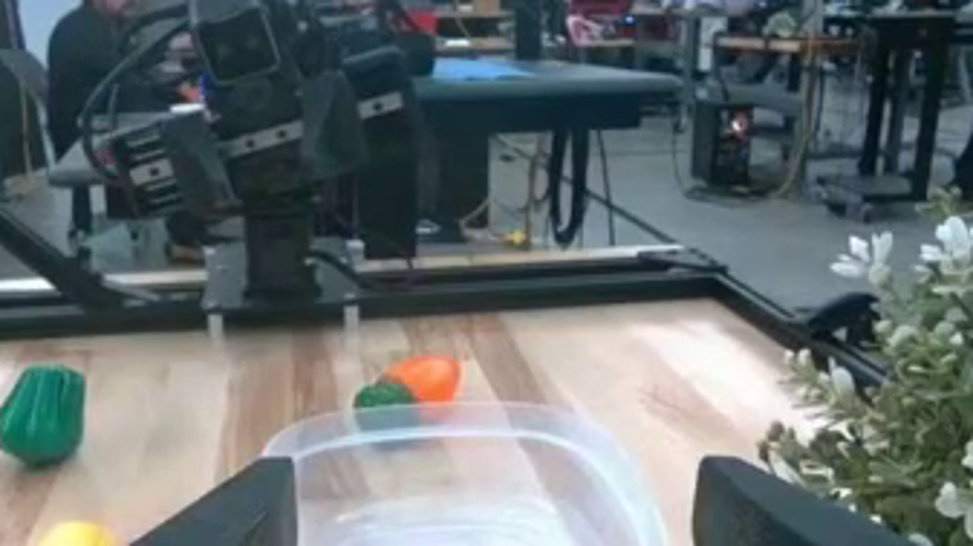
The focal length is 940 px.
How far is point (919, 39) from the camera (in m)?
4.295
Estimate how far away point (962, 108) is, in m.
4.513
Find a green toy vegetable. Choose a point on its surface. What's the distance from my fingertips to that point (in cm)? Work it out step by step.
Where the fingertips would meet: at (503, 494), depth ≈ 10.9 cm
Green toy vegetable: at (38, 426), depth ≈ 51.7 cm
Ahead = object depth − fingertip depth = 51.7 − 10.9 = 40.8 cm
Right of the fingertips ≈ -21.6 cm
Down from the fingertips ≈ 3.2 cm
Straight-line distance = √(ahead² + right² + down²) = √(40.8² + (-21.6)² + 3.2²) = 46.3 cm
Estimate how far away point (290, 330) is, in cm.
74.5
